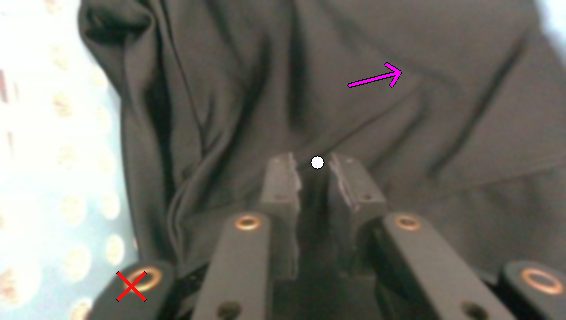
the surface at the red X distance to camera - 5.6 cm
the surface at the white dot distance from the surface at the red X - 8.4 cm
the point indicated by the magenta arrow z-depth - 13.1 cm
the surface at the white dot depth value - 12.4 cm
